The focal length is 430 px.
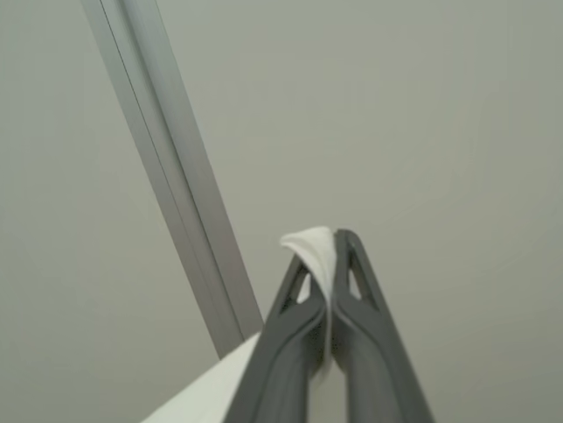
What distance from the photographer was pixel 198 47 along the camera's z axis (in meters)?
0.379

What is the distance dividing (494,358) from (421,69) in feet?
0.993

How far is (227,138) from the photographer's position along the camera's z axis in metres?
0.401

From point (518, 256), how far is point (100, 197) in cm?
39.5

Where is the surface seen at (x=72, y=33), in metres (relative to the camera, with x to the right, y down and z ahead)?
(-0.182, -0.155, 0.382)

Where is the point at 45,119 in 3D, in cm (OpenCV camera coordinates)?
(-21.4, -8.4, 40.6)

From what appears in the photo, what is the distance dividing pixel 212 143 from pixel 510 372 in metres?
0.381

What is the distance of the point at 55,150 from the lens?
0.413m

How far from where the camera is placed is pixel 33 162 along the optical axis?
41.8cm

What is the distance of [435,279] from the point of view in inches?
16.37

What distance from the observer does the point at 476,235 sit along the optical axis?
395 mm

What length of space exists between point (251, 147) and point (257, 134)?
14mm

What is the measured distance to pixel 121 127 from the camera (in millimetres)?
402

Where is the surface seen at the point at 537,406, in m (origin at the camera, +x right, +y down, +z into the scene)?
(0.270, 0.207, 0.453)

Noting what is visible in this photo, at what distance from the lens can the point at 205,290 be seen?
1.440 ft

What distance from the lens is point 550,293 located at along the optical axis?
0.408 meters
